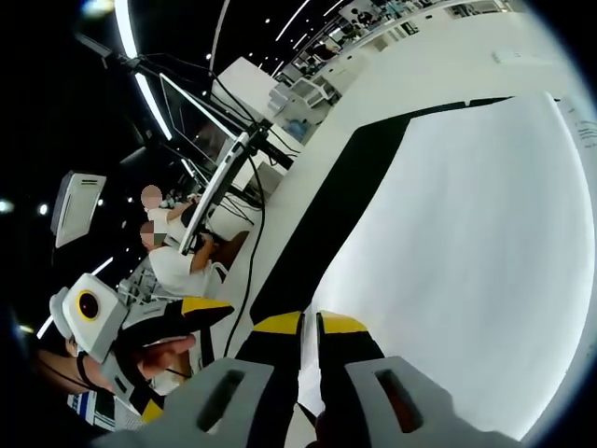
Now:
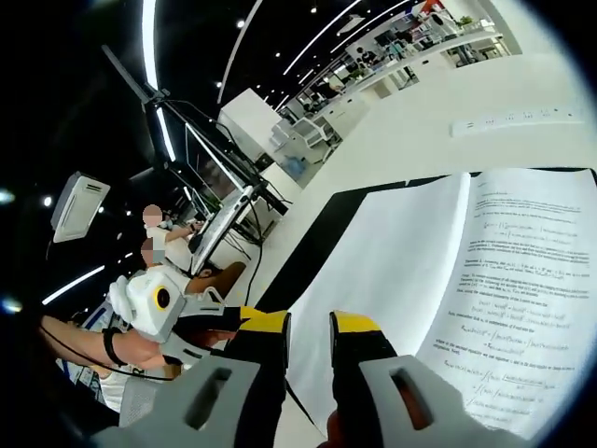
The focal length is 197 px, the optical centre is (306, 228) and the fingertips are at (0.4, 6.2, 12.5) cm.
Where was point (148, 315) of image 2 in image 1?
[76, 329]
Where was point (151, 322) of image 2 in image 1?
[80, 337]
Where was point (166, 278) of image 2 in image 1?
[92, 280]
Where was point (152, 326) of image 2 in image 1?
[82, 342]
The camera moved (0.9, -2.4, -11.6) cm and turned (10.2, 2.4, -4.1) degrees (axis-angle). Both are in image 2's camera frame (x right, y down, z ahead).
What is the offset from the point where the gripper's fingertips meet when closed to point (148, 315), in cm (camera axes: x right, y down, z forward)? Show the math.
Same point in image 1: (76, 329)
Lens distortion: too large to triangulate
Depth by eye ≈ 14.0 cm
Right of the camera ≈ -16.3 cm
Down from the camera ≈ 9.1 cm
Offset = (right, down, depth) − fingertips = (-16.3, 9.1, 14.0) − (0.4, 6.2, 12.5) = (-16.7, 2.9, 1.5) cm
Would closing now pinch that exact spot? no
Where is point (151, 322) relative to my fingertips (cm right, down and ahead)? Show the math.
Same point in image 1: (80, 337)
Lens distortion: too large to triangulate
Depth by eye ≈ 14.0 cm
Right of the camera ≈ -16.1 cm
Down from the camera ≈ 9.8 cm
Offset = (right, down, depth) − fingertips = (-16.1, 9.8, 14.0) − (0.4, 6.2, 12.5) = (-16.5, 3.6, 1.5) cm
Would closing now pinch that exact spot? no
